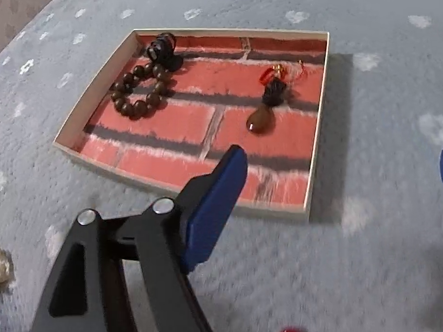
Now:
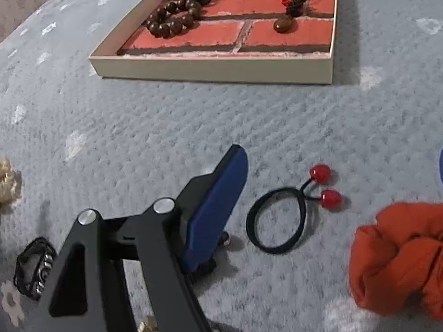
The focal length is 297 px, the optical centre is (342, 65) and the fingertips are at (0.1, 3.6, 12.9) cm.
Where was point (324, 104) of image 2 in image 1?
[298, 250]
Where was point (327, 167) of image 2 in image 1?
[297, 330]
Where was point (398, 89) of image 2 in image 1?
[384, 237]
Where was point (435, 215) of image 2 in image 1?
out of view
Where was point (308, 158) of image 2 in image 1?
[279, 315]
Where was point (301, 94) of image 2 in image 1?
[273, 233]
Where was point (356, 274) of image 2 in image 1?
out of view
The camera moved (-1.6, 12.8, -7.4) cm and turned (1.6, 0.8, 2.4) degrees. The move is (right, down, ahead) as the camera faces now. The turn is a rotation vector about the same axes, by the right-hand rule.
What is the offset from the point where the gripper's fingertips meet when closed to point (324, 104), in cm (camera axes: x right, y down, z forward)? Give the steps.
Match in image 1: (298, 250)
Lens distortion: too large to triangulate
Depth by eye ≈ 28.3 cm
Right of the camera = (x − centre x) × depth ÷ focal length = (324 − 342) × 28.3 ÷ 297 = -1.7 cm
Down from the camera = (y − centre y) × depth ÷ focal length = (104 − 65) × 28.3 ÷ 297 = 3.7 cm
From the fingertips = (right, down, depth) − fingertips = (-1.7, 3.7, 28.3) − (0.1, 3.6, 12.9) = (-1.8, 0.1, 15.4) cm
Would closing now pinch that exact spot? no
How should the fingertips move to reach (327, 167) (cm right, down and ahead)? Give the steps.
Match in image 1: (297, 330)
Lens distortion: too large to triangulate
Depth by eye ≈ 21.9 cm
Right of the camera ≈ -1.2 cm
Down from the camera ≈ 7.8 cm
From the fingertips = (right, down, depth) − fingertips = (-1.2, 7.8, 21.9) − (0.1, 3.6, 12.9) = (-1.3, 4.2, 9.0) cm
Would closing now pinch that exact spot? no
